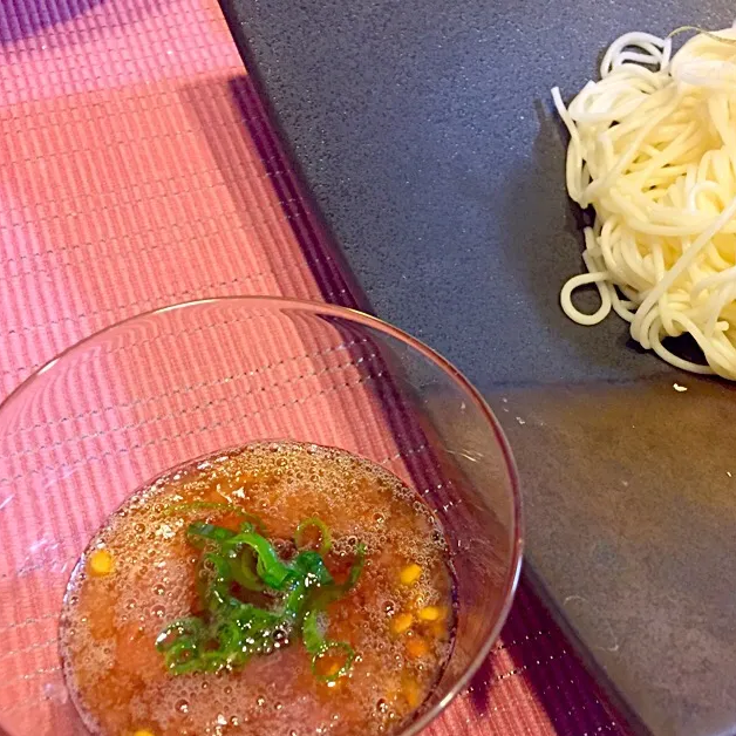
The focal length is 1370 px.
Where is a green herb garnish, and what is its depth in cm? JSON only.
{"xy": [254, 621], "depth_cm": 26.3}
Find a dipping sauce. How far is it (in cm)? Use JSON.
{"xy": [258, 618], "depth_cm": 26.4}
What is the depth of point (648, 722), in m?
0.261
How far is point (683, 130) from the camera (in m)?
0.380
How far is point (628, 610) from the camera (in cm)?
27.8
